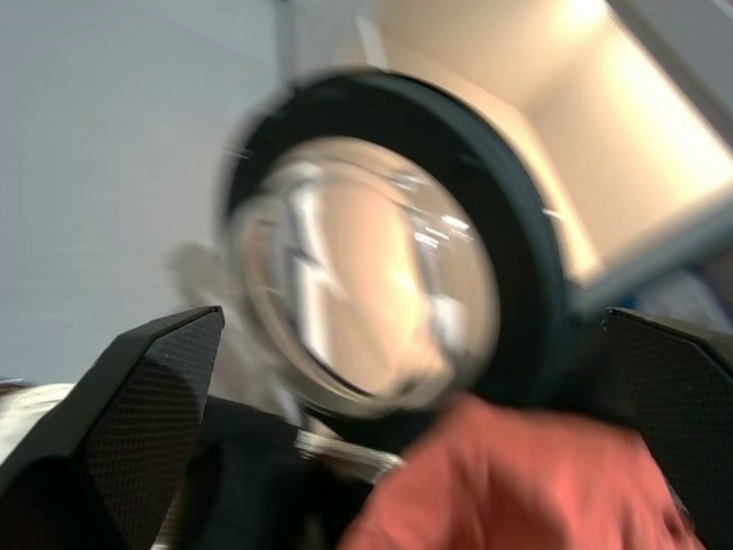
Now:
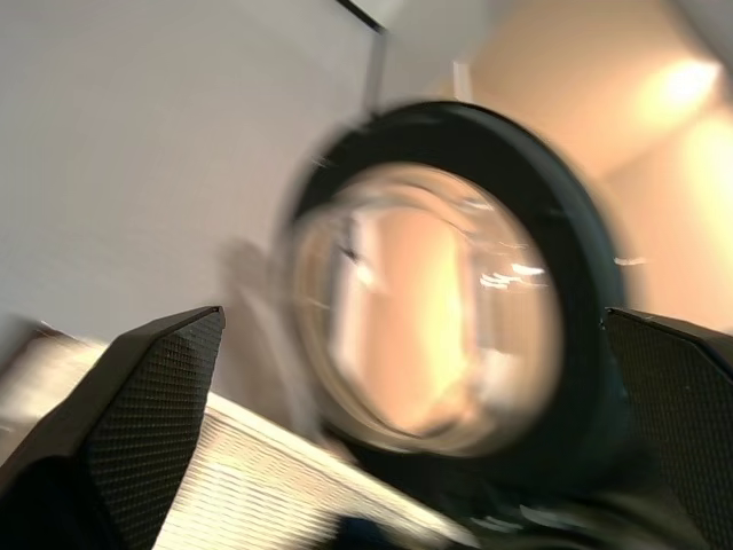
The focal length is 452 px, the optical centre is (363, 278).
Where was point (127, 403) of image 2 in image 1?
on the gripper
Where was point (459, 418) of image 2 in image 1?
[420, 375]
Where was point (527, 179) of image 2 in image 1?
[439, 138]
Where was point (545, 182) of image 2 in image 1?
[456, 139]
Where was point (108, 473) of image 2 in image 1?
on the gripper
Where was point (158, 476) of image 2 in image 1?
on the gripper
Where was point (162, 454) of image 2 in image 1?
on the gripper
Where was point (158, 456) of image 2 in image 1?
on the gripper
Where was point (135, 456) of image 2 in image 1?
on the gripper
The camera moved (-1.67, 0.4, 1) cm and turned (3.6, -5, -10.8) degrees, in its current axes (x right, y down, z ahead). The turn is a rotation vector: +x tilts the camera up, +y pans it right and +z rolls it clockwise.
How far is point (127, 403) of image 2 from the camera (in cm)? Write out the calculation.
Match in image 1: it moves with the camera, so can't triangulate
Estimated depth ≈ 7.0 cm
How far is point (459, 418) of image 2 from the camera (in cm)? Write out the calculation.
Match in image 1: (420, 375)
Lens distortion: small
Corrected for the turn = (420, 375) rotated by (-3.6, 5, 10.8) degrees = (439, 420)
Disparity in x = 439 − 459 = -20 px
Pixels from centre = 439 − 363 = 76 px
Depth = (focal length × move right − pixels from centre × move ahead) / disparity = (452 × (-1.67) − 76 × 1) / (-20) = (-754.84 − 76) / (-20) = -830.84 / (-20) = 41.5 cm
